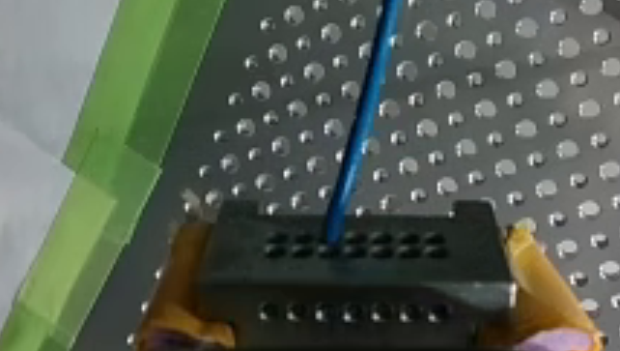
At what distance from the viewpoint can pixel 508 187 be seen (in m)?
0.392

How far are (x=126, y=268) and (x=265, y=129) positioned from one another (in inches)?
4.25

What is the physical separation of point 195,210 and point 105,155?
0.056 meters

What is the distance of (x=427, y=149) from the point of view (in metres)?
0.400

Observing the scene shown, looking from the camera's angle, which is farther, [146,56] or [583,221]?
[146,56]

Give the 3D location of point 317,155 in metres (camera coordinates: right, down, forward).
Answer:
(0.003, -0.010, 0.417)

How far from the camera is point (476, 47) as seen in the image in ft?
1.264

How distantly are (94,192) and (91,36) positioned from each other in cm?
8.0

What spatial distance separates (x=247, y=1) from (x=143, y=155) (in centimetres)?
9.6

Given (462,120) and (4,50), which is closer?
(462,120)

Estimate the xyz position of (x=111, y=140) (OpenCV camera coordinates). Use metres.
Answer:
(-0.101, -0.018, 0.448)

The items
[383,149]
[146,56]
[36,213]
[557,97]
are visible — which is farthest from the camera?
[36,213]

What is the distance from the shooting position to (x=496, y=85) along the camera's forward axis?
386 mm

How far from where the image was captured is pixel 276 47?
0.413 metres

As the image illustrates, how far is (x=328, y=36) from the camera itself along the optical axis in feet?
1.327

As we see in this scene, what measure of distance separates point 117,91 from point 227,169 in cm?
6.9

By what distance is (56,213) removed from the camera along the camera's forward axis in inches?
18.34

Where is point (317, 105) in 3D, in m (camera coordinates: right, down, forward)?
(0.003, -0.033, 0.412)

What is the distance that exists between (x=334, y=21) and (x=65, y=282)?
0.202 m

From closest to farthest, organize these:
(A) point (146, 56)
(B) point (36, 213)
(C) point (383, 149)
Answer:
(C) point (383, 149), (A) point (146, 56), (B) point (36, 213)

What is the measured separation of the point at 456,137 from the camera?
395 millimetres

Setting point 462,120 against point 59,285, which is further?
point 59,285

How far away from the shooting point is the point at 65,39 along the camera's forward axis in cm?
44.7
